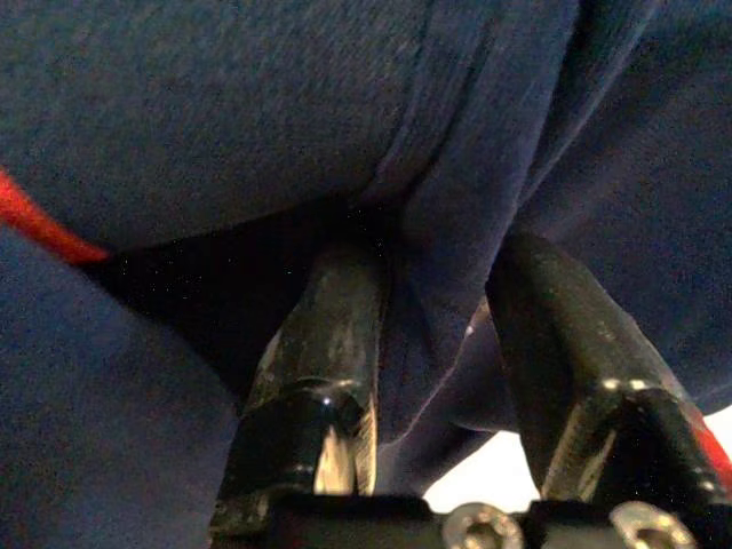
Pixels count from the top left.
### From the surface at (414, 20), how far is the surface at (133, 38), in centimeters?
The distance is about 3.3 cm.

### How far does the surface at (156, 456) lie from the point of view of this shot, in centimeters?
It's 8.6 cm away.

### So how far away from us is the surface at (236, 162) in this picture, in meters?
Maybe 0.060 m.

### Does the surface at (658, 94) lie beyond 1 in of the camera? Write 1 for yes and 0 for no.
1

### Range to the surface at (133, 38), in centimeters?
5.3 cm.

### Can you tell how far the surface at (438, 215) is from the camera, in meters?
0.069 m, roughly.

